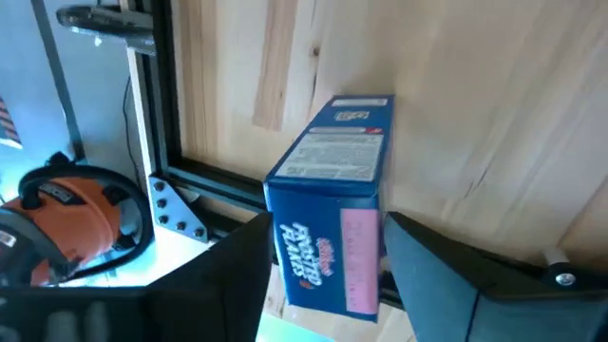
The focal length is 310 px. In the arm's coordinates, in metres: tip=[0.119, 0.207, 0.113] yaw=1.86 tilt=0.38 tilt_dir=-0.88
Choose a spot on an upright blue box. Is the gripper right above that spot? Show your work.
Upright blue box: at (332, 205)
Spot straight below the gripper: (337, 221)
Error right in the image ≈ -0.002 m
Error up in the image ≈ 0.006 m
Image right, in the arm's axes = (cos(yaw), sin(yaw)) = (cos(1.86), sin(1.86)) = (-0.285, 0.958)
Image up, in the arm's axes = (-sin(yaw), cos(yaw)) = (-0.958, -0.285)
Move = error right × image right + error up × image up = -0.002 × (-0.285, 0.958) + 0.006 × (-0.958, -0.285) = (-0.005, -0.004) m
Goal = tip + move = (0.119, 0.207) + (-0.005, -0.004) = (0.114, 0.203) m
Length of the move = √((-0.005)² + (-0.004)²) = 0.006 m
Lined up (within 0.02 m)? 0.006 < 0.02, so yes
